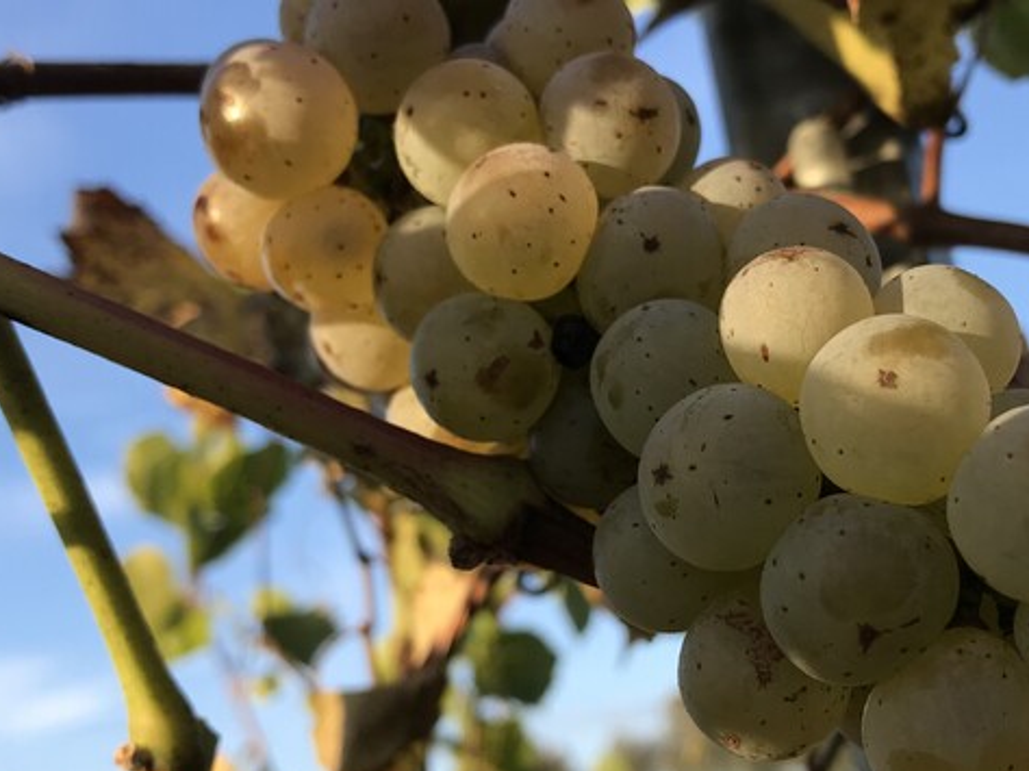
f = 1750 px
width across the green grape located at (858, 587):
15mm
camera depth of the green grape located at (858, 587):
130mm
